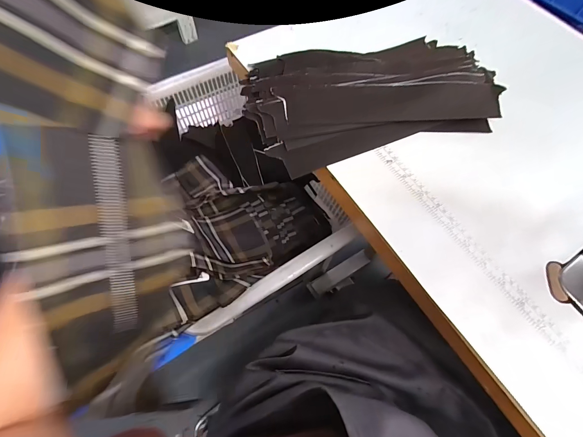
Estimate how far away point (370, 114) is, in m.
0.384
